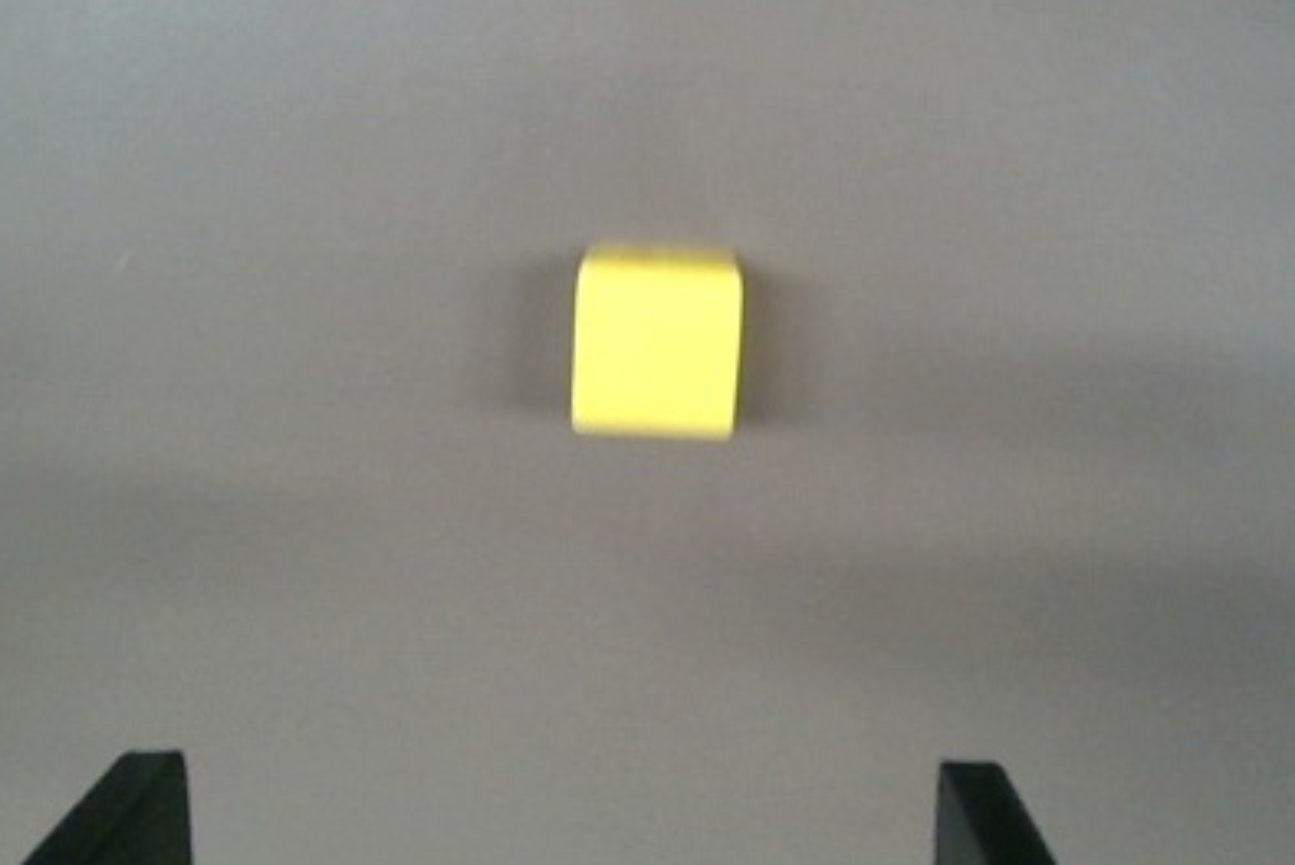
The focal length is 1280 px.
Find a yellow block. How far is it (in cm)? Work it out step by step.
Position in the image: (655, 356)
Opposite edges: (653, 436), (661, 252)
Span in pixels = √((661 − 653)² + (436 − 252)²) = 184 px
True span ≈ 5.6 cm
Depth = focal length × true span ÷ span in pixels = 1280 × 5.6 ÷ 184 = 39.0 cm
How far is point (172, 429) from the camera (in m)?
0.452
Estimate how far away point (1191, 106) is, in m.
0.418
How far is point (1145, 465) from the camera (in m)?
0.441
